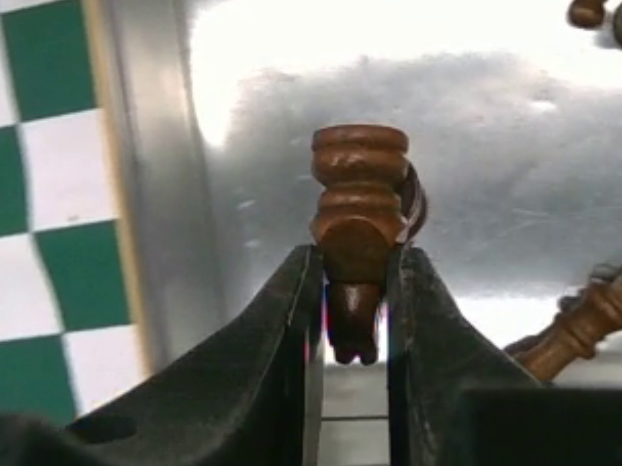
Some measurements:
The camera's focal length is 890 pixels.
- Tell me how far into the scene the surface at <60, 162> sits, measured from the camera.
- 0.304 metres.
- What's the depth to the surface at <440, 92>?
- 0.257 metres.
- What's the distance from my viewpoint to the surface at <66, 135>?
- 0.301 metres.
- Is the gap between the camera and the surface at <383, 201> smaller than 0.083 metres? True or false?
- False.
- Under 0.04 metres from the camera, the surface at <240, 325>? True or false?
- False.
